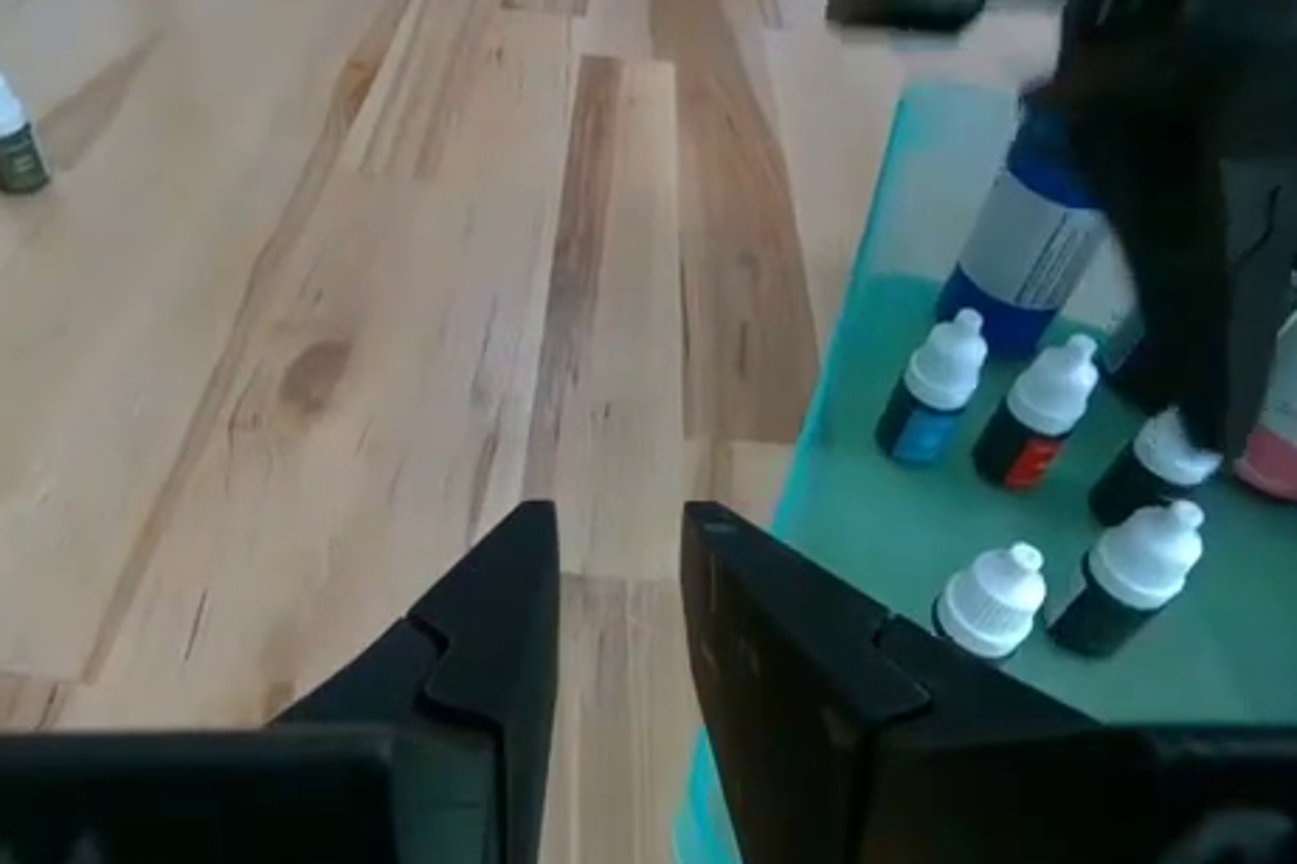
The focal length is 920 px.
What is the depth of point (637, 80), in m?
0.41
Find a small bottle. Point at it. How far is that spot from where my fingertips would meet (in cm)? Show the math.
Where the fingertips would meet: pixel (628, 537), depth ≈ 10.9 cm
Small bottle: pixel (941, 375), depth ≈ 23.9 cm
Forward = object depth − fingertip depth = 23.9 − 10.9 = 13.0 cm
Right of the fingertips ≈ 9.4 cm
Down from the fingertips ≈ -2.0 cm
Straight-line distance = √(forward² + right² + down²) = √(13.0² + 9.4² + (-2.0)²) = 16.2 cm
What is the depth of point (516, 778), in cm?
6.9
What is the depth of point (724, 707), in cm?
8.8
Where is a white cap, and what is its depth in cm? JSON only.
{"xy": [991, 598], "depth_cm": 19.1}
